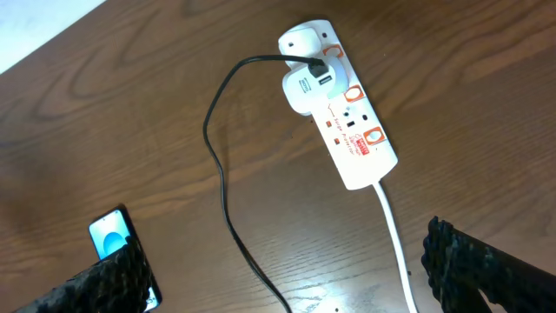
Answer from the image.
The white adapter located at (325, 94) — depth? approximately 297mm
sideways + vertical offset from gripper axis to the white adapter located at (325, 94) right: 51mm, then up: 6mm
